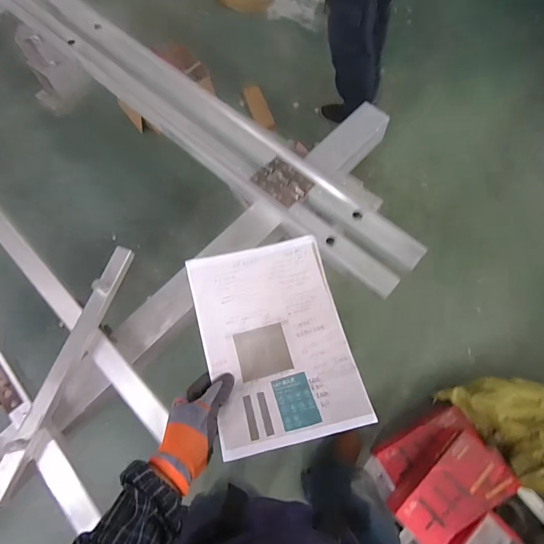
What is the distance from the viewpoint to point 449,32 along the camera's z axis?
82.37 inches

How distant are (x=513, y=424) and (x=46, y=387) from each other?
1.361 m

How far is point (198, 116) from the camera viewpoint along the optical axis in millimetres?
1168

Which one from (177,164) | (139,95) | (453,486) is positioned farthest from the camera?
(177,164)

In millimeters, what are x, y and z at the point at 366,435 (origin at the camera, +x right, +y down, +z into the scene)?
(342, 590, 1311)

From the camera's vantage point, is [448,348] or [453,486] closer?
[453,486]

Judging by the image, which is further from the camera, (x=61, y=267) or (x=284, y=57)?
(x=284, y=57)

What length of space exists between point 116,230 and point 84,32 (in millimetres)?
714

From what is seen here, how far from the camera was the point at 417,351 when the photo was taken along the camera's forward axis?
1.381m

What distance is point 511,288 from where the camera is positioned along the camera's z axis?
4.898 feet

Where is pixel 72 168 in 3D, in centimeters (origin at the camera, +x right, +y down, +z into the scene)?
(-85.0, -44.3, 156.5)

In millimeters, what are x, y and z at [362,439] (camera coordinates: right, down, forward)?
(326, 605, 1310)

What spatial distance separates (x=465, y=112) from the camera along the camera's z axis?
1771mm

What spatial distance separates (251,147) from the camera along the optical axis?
109.3 cm

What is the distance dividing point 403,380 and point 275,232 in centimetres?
78.9

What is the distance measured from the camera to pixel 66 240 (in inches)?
60.96

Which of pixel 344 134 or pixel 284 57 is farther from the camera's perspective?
pixel 284 57

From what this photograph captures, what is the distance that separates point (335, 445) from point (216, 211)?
1.116 m

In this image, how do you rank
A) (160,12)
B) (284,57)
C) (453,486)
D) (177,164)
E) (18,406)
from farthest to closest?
(160,12) → (284,57) → (177,164) → (453,486) → (18,406)

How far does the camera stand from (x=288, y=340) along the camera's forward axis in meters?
0.549

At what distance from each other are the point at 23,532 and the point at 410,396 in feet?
4.792

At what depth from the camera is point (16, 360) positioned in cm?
142.7

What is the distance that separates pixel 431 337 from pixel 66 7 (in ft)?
5.836
